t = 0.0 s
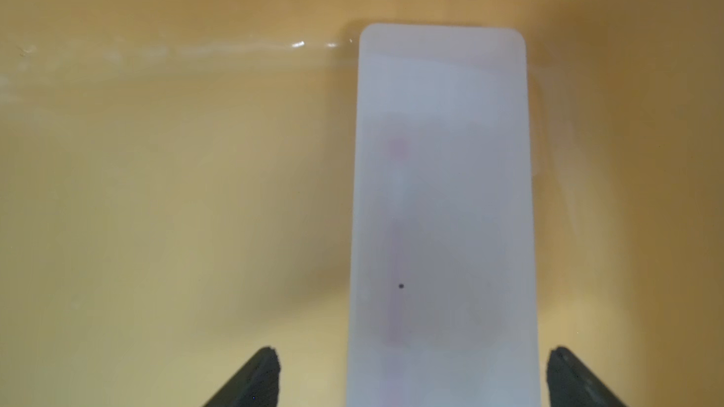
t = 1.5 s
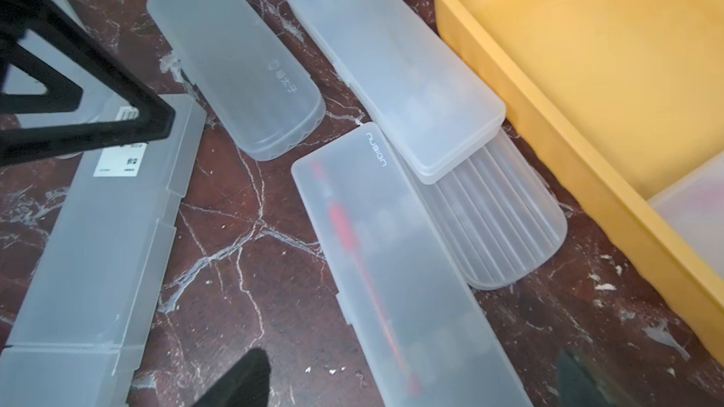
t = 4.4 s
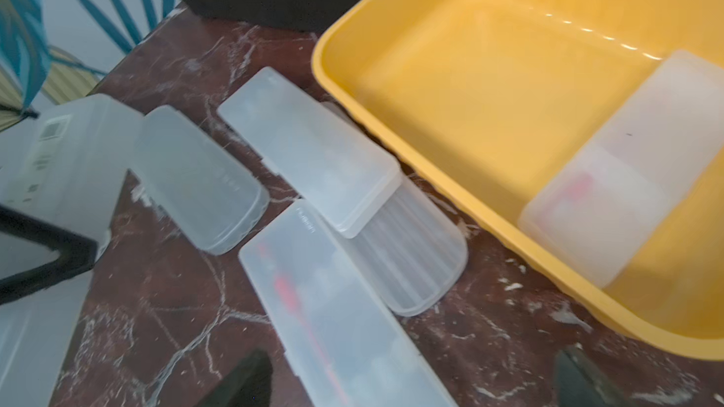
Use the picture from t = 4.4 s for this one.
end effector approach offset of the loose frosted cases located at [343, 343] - 9.4 cm
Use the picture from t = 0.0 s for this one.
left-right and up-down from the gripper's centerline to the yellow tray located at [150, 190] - left by 11.4 cm and up by 1.8 cm
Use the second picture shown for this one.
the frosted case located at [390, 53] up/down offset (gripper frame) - up by 5.4 cm
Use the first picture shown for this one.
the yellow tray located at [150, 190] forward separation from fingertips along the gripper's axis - 6.3 cm
